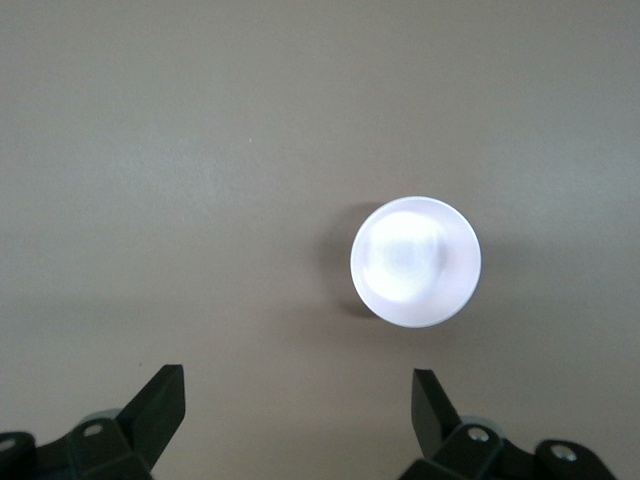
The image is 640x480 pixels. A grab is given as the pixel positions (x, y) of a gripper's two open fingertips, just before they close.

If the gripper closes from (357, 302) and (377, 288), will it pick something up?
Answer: Yes

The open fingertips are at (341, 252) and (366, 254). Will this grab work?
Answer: Yes

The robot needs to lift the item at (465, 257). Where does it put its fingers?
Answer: [[436, 260], [483, 251]]

